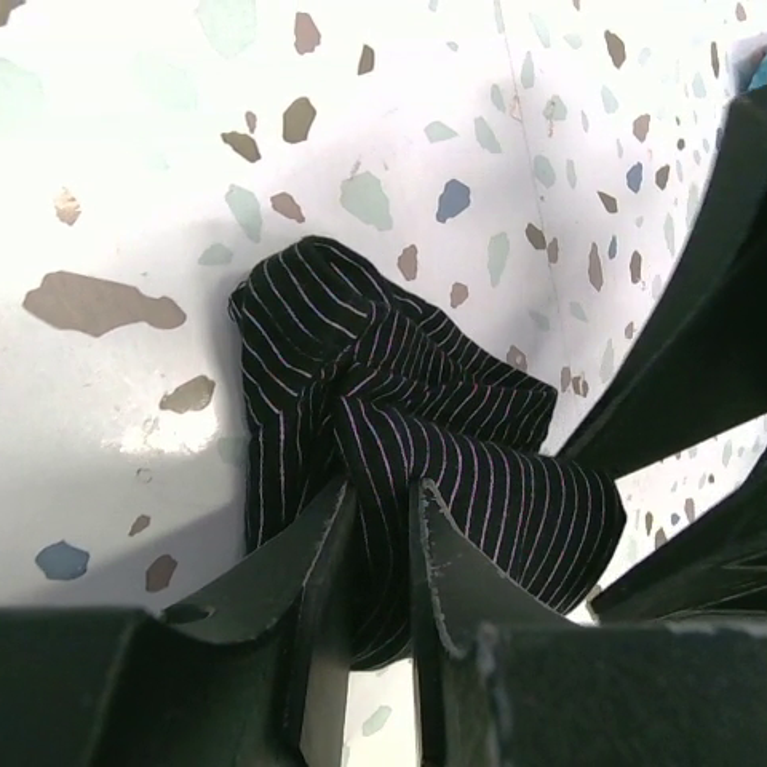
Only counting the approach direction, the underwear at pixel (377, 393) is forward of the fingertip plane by 2.1 centimetres.
